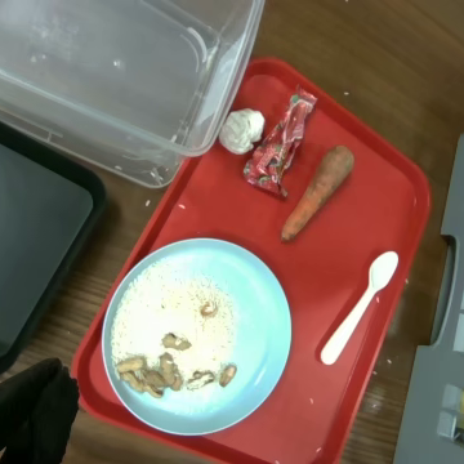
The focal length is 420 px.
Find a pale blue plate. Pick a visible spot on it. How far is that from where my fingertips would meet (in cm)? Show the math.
Where the fingertips would meet: at (271, 381), depth ≈ 9.5 cm
Pale blue plate: at (190, 413), depth ≈ 39.7 cm
Ahead = object depth - fingertip depth = 39.7 - 9.5 = 30.2 cm
Right of the fingertips ≈ -8.1 cm
Down from the fingertips ≈ 13.8 cm
Distance = sqrt(ahead^2 + right^2 + down^2) = sqrt(30.2^2 + (-8.1)^2 + 13.8^2) = 34.2 cm
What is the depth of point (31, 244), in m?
0.364
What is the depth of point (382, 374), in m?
0.507
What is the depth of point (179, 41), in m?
0.436
